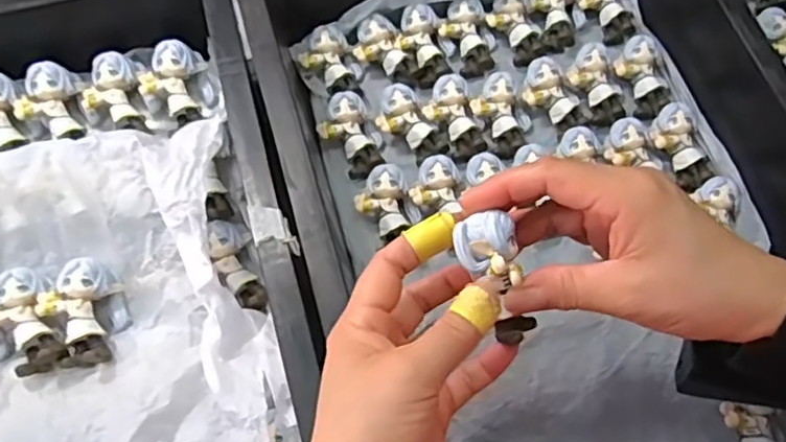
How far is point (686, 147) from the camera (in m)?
0.436
